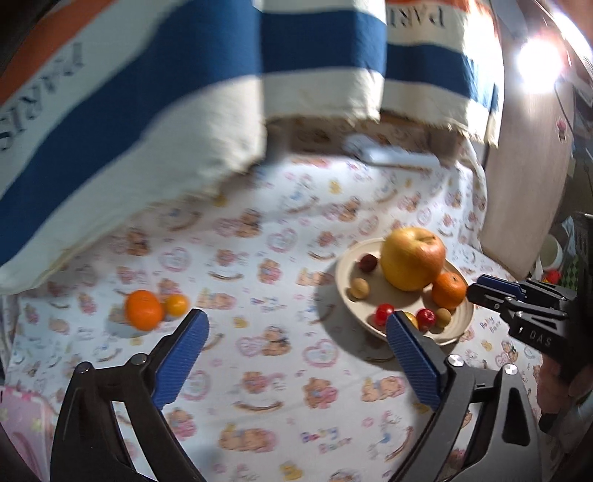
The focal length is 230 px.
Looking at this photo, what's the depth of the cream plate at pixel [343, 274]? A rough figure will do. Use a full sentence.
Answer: Looking through the camera, the cream plate at pixel [343, 274] is about 29 centimeters away.
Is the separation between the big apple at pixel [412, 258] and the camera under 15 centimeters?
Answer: no
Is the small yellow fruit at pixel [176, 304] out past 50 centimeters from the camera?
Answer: no
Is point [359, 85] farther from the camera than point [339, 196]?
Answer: no
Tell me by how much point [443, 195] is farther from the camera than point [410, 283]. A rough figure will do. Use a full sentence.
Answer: Along the viewing axis, point [443, 195] lies beyond point [410, 283] by 11 centimeters.
